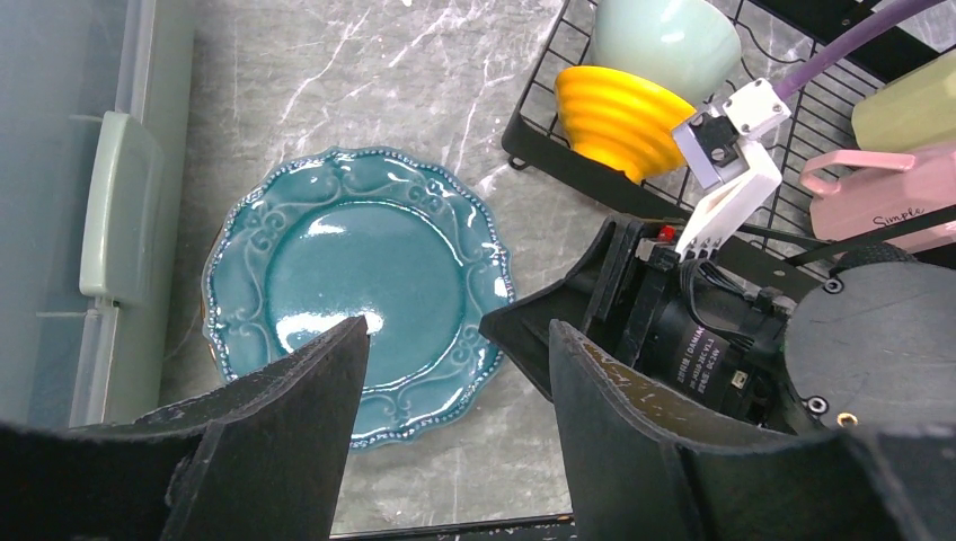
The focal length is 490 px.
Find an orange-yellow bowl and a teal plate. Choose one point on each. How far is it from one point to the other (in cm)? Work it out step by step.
Orange-yellow bowl: pixel (619, 112), depth ≈ 32.7 cm
Teal plate: pixel (360, 237), depth ≈ 34.6 cm
Gap in the image plane ≈ 19.7 cm
Depth gap = 34.6 - 32.7 = 1.9 cm
Distance = √(gap in the image plane² + depth gap²) = √(19.7² + 1.9²) = 19.8 cm
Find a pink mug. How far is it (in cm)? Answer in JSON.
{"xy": [901, 186], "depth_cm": 37.4}
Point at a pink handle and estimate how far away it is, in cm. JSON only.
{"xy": [855, 158], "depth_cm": 39.5}
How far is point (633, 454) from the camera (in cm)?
7.0
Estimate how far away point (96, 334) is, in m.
0.224
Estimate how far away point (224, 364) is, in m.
0.296
